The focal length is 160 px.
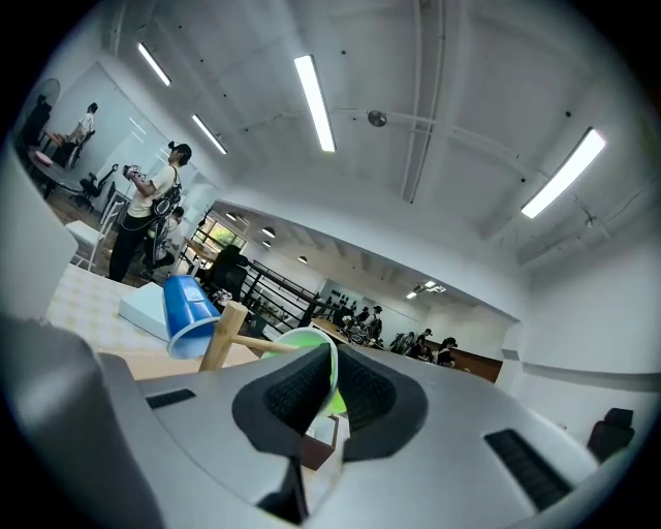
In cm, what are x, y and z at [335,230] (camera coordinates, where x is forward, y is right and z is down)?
(304.8, 4.0, -73.3)

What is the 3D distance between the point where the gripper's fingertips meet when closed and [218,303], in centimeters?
197.0

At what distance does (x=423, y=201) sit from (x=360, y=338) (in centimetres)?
284.8

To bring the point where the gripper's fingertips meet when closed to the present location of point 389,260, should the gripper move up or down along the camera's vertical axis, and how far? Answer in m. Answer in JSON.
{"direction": "up", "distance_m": 0.179}

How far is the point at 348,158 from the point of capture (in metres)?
2.915

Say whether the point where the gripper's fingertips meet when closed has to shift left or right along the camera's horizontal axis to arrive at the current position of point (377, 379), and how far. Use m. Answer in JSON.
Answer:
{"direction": "right", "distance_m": 0.029}

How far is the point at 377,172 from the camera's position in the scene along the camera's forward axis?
9.456ft

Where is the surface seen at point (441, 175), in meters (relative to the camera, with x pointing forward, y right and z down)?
(2.083, 1.815, -1.555)

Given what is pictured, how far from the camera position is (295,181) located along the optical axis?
12.028 ft

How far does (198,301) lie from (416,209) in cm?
348.0

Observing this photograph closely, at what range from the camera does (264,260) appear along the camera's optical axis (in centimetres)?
564.9

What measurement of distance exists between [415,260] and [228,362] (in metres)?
2.838

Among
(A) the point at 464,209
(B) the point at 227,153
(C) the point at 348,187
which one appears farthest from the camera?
(B) the point at 227,153

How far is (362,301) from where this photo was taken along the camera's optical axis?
17.135 ft

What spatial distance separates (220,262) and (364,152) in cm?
318.4

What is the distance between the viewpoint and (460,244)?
245.9 cm

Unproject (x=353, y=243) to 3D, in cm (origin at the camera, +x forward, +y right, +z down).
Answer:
(289.9, 38.8, -46.1)

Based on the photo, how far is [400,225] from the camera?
110.78 inches

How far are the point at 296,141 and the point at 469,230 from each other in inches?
166.23

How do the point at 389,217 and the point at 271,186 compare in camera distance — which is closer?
the point at 389,217

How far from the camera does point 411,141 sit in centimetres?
179.4

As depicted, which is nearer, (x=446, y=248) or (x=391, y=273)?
(x=446, y=248)

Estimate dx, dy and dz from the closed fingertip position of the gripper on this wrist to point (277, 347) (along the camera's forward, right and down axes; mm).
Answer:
(17, -42, 17)

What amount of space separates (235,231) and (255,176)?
2.205 m

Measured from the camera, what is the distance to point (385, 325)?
493.9 cm

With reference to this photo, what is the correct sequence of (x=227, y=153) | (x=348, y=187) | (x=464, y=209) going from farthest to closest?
(x=227, y=153) > (x=348, y=187) > (x=464, y=209)
